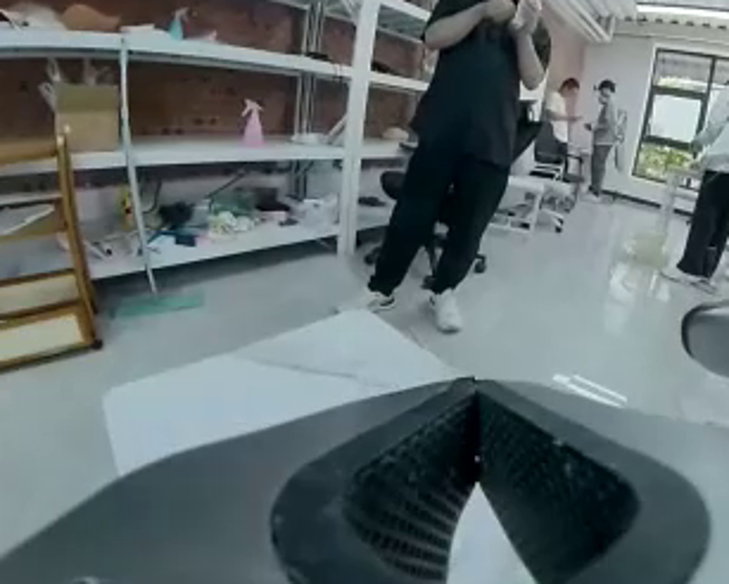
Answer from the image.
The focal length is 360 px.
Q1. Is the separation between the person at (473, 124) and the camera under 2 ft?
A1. no

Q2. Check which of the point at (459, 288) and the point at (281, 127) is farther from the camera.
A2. Out of the point at (459, 288) and the point at (281, 127), the one further from the camera is the point at (281, 127).

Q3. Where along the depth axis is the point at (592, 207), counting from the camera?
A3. Judging by eye, the point at (592, 207) is 12.0 ft from the camera.

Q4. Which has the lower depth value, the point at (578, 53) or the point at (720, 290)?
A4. When the point at (578, 53) and the point at (720, 290) are compared by distance to the camera, the closer is the point at (720, 290).

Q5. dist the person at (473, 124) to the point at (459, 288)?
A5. The estimated distance from the point at (459, 288) to the person at (473, 124) is 3.0 ft.

